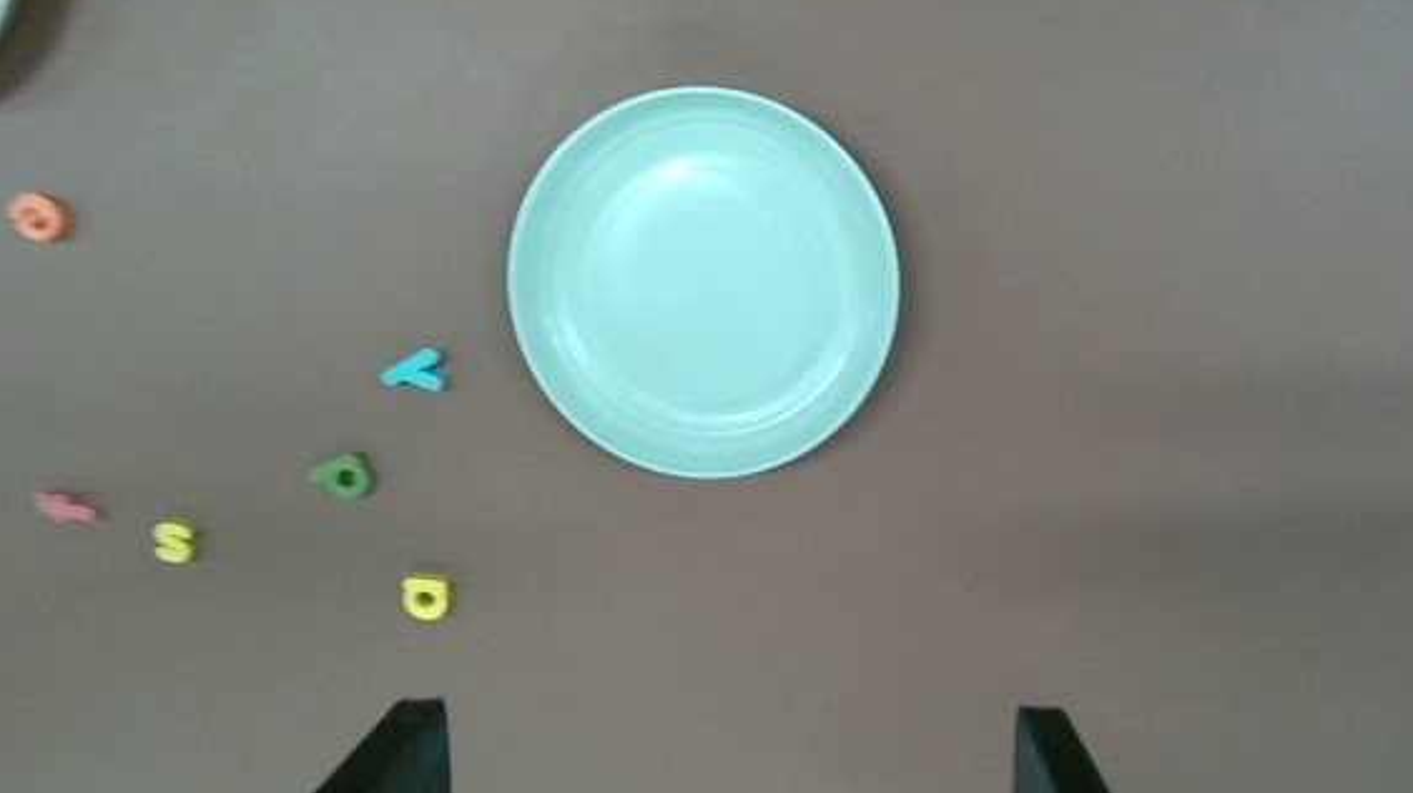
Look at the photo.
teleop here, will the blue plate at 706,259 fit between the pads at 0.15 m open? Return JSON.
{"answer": false}
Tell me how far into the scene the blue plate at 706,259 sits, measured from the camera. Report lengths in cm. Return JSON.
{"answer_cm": 50.5}
